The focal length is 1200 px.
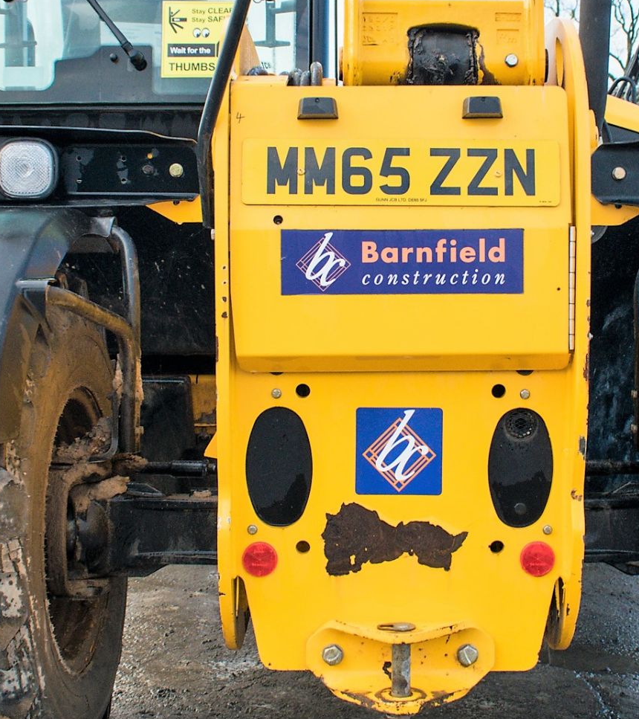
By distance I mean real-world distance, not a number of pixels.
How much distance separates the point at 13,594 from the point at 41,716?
0.30 meters

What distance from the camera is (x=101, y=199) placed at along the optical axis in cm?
267

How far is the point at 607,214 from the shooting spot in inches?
107

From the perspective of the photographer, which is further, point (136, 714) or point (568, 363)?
point (136, 714)

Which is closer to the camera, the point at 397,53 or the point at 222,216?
the point at 222,216

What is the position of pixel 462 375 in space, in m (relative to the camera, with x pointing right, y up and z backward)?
(0.30, -0.03, -2.51)

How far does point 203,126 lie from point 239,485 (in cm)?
75

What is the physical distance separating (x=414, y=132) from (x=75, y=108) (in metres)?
1.93

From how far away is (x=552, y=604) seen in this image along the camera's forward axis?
8.52 ft

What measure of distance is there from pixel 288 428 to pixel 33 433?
0.54 metres

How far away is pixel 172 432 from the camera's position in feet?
12.9

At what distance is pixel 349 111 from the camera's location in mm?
2455

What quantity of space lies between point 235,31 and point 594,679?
245 cm

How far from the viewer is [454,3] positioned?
2.89m

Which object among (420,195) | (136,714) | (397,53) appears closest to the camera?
(420,195)

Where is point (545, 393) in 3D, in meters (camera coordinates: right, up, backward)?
(0.47, -0.07, -2.50)

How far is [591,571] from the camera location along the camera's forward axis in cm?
516

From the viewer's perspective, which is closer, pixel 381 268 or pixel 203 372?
pixel 381 268

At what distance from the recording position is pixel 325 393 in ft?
8.31

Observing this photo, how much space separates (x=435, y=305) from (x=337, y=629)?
694 millimetres

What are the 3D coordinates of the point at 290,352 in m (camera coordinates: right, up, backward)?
(-0.06, 0.02, -2.45)

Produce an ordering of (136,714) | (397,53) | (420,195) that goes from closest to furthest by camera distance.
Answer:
(420,195), (397,53), (136,714)

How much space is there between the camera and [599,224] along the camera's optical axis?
2830 millimetres
